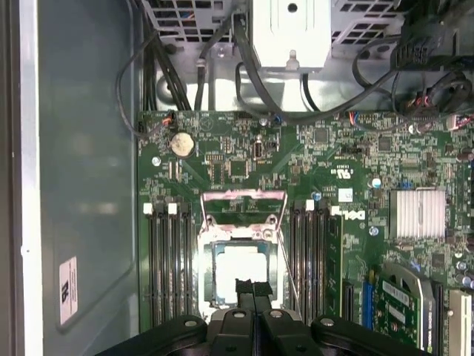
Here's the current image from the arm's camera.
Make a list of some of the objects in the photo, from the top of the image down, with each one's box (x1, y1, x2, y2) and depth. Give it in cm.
black cable: [194, 13, 232, 111]; 23.0 cm
black cable: [234, 21, 395, 125]; 18.6 cm
black cable: [115, 30, 161, 139]; 21.6 cm
black cable: [352, 36, 401, 97]; 25.0 cm
black cable: [235, 62, 272, 120]; 25.9 cm
black cable: [301, 73, 320, 112]; 26.8 cm
green circuit board: [137, 112, 474, 331]; 26.5 cm
green expansion card: [137, 112, 474, 355]; 26.4 cm
silver heat sink: [390, 188, 446, 240]; 25.7 cm
black memory slot: [288, 202, 303, 310]; 26.2 cm
black memory slot: [181, 203, 193, 314]; 25.0 cm
black memory slot: [157, 204, 170, 323]; 25.7 cm
black memory slot: [313, 209, 329, 316]; 26.1 cm
black memory slot: [168, 211, 181, 317]; 25.7 cm
black memory slot: [304, 211, 318, 325]; 26.5 cm
black memory slot: [147, 214, 159, 327]; 26.0 cm
black memory slot: [342, 280, 354, 322]; 25.9 cm
black memory slot: [431, 280, 444, 356]; 25.8 cm
blue connector: [362, 281, 373, 330]; 25.9 cm

